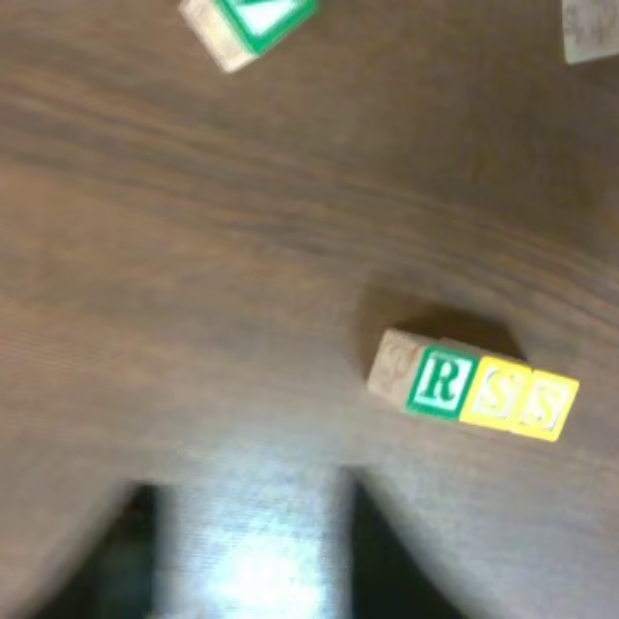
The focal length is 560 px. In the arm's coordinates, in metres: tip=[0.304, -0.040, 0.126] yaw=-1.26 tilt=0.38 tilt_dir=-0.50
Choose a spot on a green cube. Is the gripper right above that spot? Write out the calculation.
Green cube: at (447, 368)
Where the gripper would land: (134, 329)
Gap right in the image ~ 0.128 m
Gap up in the image ~ -0.018 m
Image right, in the arm's axes = (cos(yaw), sin(yaw)) = (cos(-1.26), sin(-1.26)) = (0.306, -0.952)
Image up, in the arm's axes = (-sin(yaw), cos(yaw)) = (0.952, 0.306)
Move = gap right * image right + gap up * image up = 0.128 * (0.306, -0.952) + (-0.018) * (0.952, 0.306) = (0.022, -0.127) m
New position = tip + move = (0.304, -0.040) + (0.022, -0.127) = (0.326, -0.167) m
Distance to move = sqrt(0.022**2 + (-0.127)**2) = 0.129 m
Lined up (within 0.02 m)? 0.129 >= 0.02, so no
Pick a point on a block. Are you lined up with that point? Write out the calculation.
Block: at (612, 26)
Where the gripper would land: (134, 329)
Gap right in the image ~ 0.200 m
Gap up in the image ~ 0.126 m
Image right, in the arm's axes = (cos(yaw), sin(yaw)) = (cos(-1.26), sin(-1.26)) = (0.306, -0.952)
Image up, in the arm's axes = (-sin(yaw), cos(yaw)) = (0.952, 0.306)
Move = gap right * image right + gap up * image up = 0.200 * (0.306, -0.952) + 0.126 * (0.952, 0.306) = (0.181, -0.152) m
New position = tip + move = (0.304, -0.040) + (0.181, -0.152) = (0.485, -0.192) m
Distance to move = sqrt(0.181**2 + (-0.152)**2) = 0.236 m
Lined up (within 0.02 m)? 0.236 >= 0.02, so no
